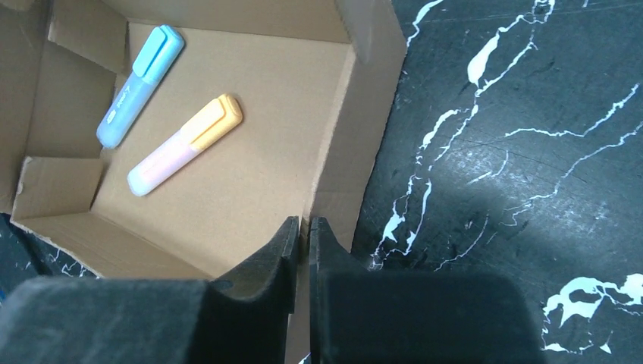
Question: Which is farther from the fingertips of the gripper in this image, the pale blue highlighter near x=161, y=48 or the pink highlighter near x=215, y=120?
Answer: pale blue highlighter

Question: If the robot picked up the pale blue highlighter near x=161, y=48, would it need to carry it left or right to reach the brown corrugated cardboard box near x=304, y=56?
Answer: right

